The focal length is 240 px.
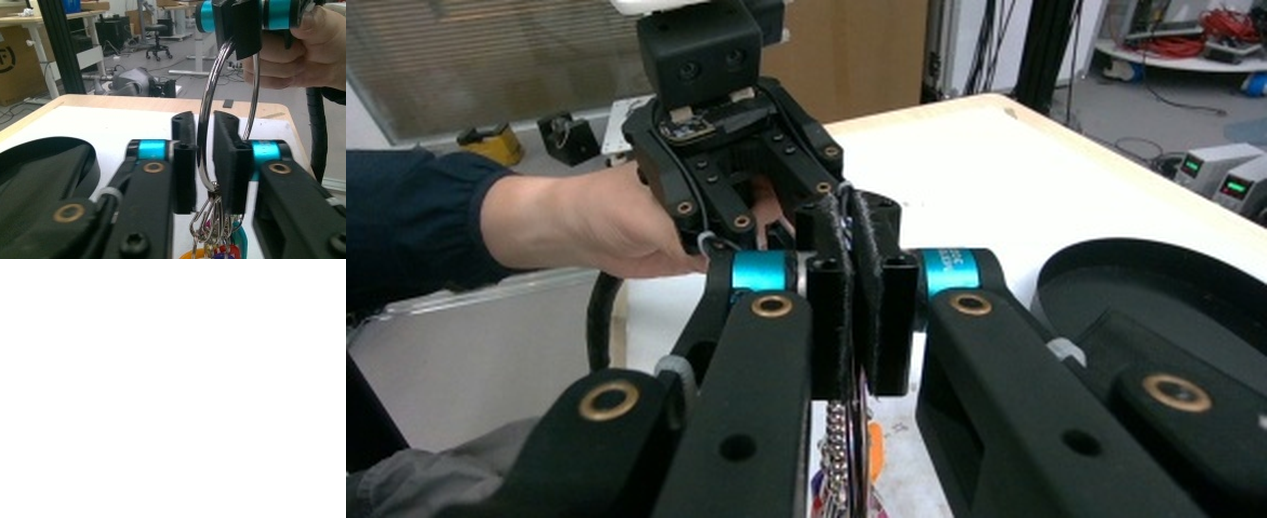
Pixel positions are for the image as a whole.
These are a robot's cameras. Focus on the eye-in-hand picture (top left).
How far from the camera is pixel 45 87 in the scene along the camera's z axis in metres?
2.47

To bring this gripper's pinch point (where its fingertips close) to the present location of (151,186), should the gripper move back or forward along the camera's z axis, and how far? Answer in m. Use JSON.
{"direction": "back", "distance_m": 0.050}

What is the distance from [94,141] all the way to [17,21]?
6.234 ft

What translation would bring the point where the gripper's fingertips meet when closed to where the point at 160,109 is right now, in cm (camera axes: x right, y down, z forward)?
(-4.1, -5.2, 41.2)

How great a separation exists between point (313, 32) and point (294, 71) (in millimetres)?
38

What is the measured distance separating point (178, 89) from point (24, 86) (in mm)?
1481

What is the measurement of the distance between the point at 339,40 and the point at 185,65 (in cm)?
294.9

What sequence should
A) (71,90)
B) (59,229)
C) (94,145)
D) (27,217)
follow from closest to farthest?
(59,229), (27,217), (94,145), (71,90)

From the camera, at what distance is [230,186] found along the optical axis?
0.277ft

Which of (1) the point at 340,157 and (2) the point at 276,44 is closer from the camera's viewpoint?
(2) the point at 276,44

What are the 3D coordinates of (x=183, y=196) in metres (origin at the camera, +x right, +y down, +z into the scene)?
(0.004, 0.025, 0.087)

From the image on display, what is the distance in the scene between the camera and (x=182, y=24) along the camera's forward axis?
4.81 meters

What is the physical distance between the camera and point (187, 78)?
2.61 m

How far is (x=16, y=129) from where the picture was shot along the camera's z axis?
0.50 m

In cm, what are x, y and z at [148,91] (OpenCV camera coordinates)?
(-20.0, -31.9, 196.7)

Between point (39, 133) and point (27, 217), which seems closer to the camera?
point (27, 217)

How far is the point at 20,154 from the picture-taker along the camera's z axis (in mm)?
356

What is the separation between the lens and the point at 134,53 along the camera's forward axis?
12.426 feet

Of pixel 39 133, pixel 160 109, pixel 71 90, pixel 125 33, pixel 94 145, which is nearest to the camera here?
pixel 94 145

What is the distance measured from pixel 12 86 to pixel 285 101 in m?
2.46

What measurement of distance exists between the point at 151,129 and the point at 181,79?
2217 millimetres

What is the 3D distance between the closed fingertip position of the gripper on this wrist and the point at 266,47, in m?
0.11

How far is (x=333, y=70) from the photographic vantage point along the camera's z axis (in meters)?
0.21

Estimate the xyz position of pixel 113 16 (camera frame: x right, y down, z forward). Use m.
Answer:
(-1.063, -2.011, 4.205)

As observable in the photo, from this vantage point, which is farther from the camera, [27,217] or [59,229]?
[27,217]

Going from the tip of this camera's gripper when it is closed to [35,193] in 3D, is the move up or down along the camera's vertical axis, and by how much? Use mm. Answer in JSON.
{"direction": "down", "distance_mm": 60}

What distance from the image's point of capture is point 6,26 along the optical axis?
206.9 centimetres
